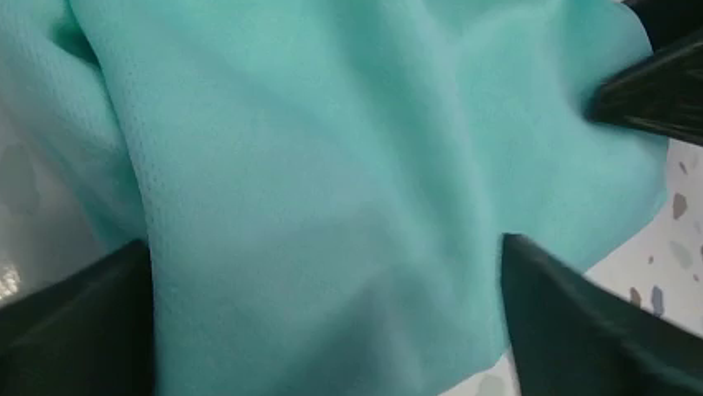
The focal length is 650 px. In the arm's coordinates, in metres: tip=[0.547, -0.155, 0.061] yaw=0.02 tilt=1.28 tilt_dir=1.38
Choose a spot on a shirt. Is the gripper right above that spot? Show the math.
Shirt: at (297, 70)
Where the gripper would land: (336, 247)
Error right in the picture: about -0.006 m
Error up in the picture: about 0.049 m
Picture right, in the arm's axes = (cos(yaw), sin(yaw)) = (cos(0.02), sin(0.02)) = (1.000, 0.020)
Picture up, in the arm's axes = (-sin(yaw), cos(yaw)) = (-0.020, 1.000)
Move = error right * picture right + error up * picture up = -0.006 * (1.000, 0.020) + 0.049 * (-0.020, 1.000) = (-0.007, 0.049) m
New position = tip + move = (0.547, -0.155) + (-0.007, 0.049) = (0.540, -0.106) m
Distance to move = sqrt((-0.007)^2 + 0.049^2) = 0.049 m
Lined up (within 0.02 m)? 0.049 >= 0.02, so no
